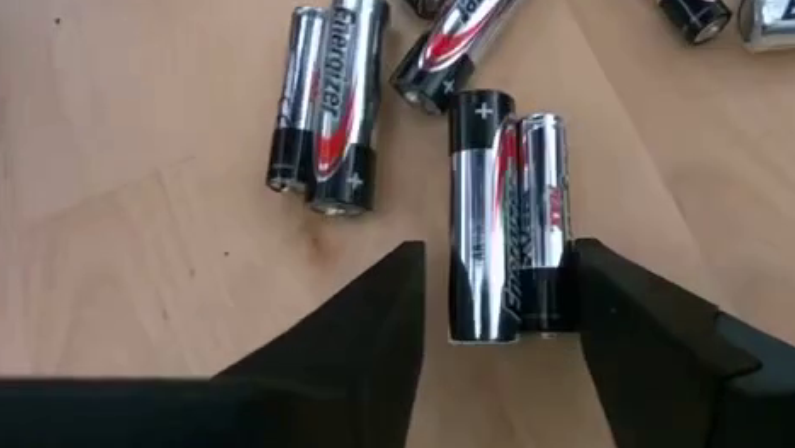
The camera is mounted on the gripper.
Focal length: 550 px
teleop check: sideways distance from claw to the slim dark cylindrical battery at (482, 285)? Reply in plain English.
0.6 centimeters to the left, roughly.
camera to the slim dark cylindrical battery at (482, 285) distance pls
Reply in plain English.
Depth: 9.9 centimeters.
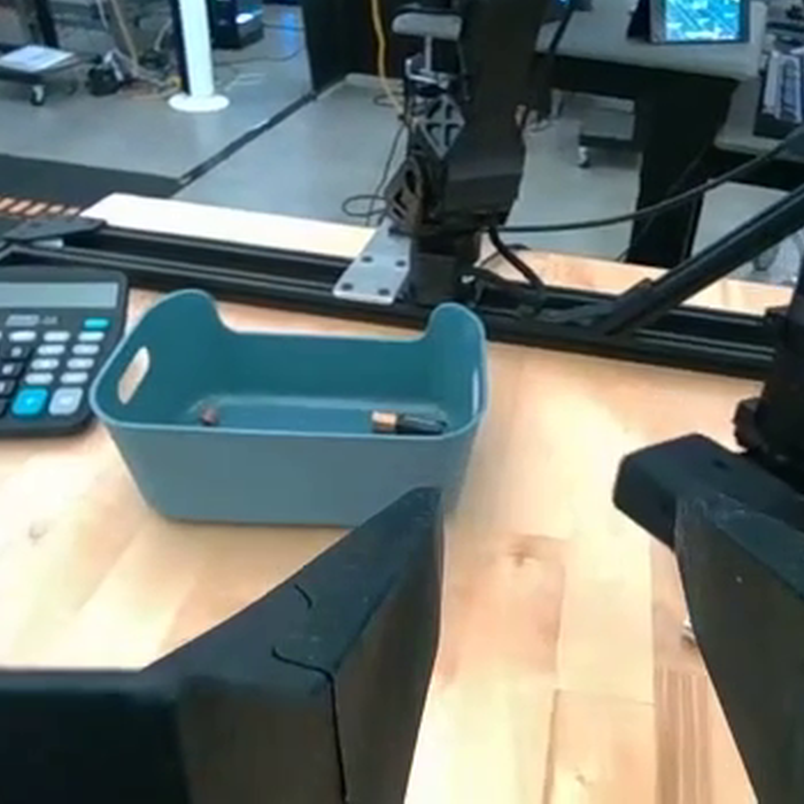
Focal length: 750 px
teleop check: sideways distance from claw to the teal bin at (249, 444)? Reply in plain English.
13.0 centimeters to the left, roughly.
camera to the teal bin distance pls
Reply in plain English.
Depth: 36.4 centimeters.
